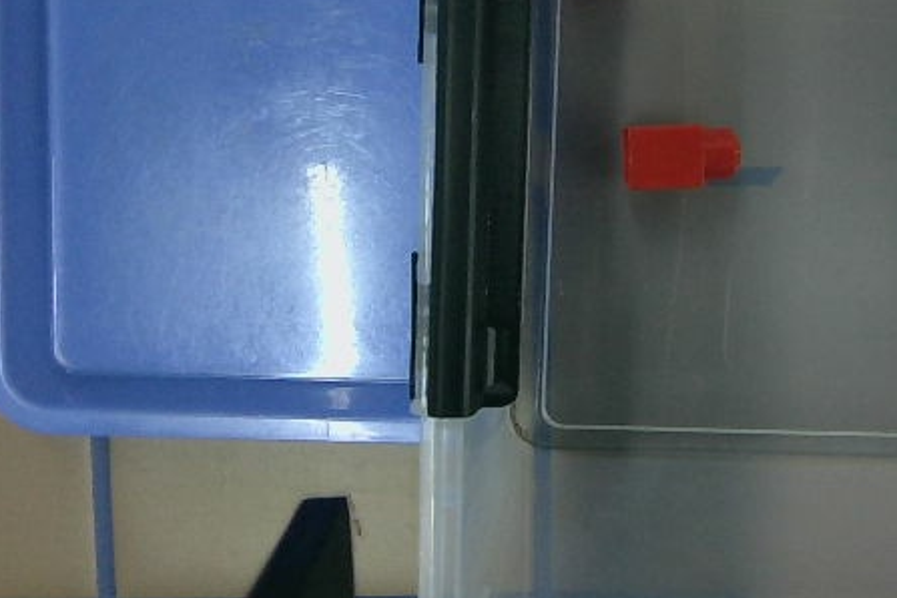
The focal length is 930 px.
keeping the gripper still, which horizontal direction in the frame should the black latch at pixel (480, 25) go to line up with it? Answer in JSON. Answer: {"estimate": "right"}
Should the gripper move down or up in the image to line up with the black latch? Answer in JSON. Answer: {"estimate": "up"}
